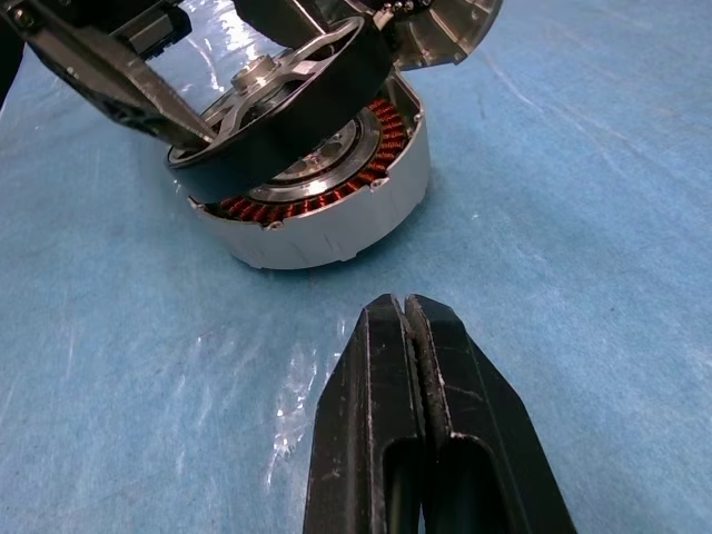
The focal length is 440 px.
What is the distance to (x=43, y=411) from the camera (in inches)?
5.52

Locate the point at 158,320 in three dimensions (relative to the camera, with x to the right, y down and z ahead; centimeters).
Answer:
(-7.0, 1.9, 15.4)

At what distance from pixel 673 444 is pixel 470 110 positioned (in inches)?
5.85

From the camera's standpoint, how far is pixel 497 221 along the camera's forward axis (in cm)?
15.3

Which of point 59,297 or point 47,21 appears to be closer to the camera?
point 47,21

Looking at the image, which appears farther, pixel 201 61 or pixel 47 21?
pixel 201 61

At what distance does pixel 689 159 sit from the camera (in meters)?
0.154

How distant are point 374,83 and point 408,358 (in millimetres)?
76

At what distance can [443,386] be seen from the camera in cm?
6.5

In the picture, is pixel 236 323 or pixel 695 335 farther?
pixel 236 323

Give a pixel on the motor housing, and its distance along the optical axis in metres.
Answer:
(333, 211), 0.135 metres

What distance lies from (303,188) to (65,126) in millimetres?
221

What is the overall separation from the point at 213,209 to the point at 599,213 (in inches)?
5.09

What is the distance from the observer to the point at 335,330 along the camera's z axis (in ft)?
0.452

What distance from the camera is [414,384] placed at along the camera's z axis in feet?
0.222

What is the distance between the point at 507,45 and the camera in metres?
0.228

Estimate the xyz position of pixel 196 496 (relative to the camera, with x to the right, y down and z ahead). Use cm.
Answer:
(-4.2, 6.0, 11.4)

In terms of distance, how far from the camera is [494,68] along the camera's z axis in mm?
216

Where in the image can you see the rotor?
[278, 100]
